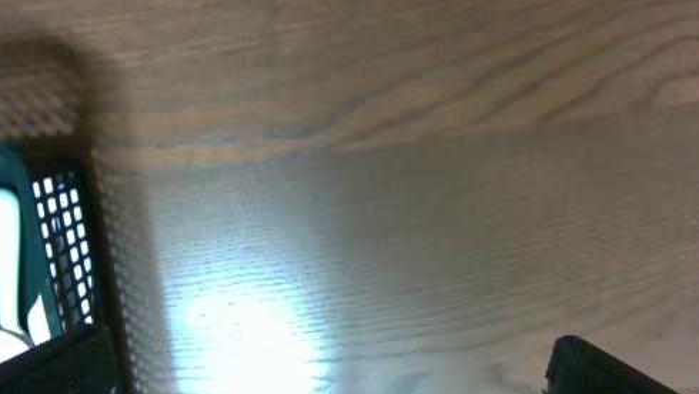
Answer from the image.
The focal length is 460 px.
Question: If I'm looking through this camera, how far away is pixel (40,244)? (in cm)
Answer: 25.1 centimetres

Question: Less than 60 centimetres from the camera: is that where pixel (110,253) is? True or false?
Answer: true

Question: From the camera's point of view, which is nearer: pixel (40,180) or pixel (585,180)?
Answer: pixel (40,180)

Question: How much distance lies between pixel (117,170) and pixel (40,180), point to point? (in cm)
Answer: 6.4 centimetres

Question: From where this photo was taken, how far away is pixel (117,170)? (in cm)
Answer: 32.4 centimetres

